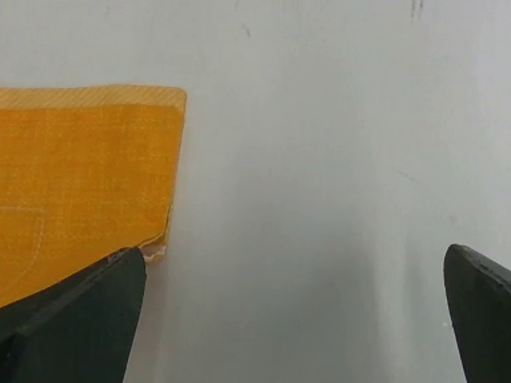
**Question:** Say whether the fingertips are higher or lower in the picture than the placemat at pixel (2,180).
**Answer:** lower

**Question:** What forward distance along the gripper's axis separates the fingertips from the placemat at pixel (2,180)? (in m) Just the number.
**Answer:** 0.053

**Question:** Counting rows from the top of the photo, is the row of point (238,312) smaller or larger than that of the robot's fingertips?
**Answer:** larger

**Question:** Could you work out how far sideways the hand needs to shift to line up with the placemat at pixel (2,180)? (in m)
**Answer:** left 0.114

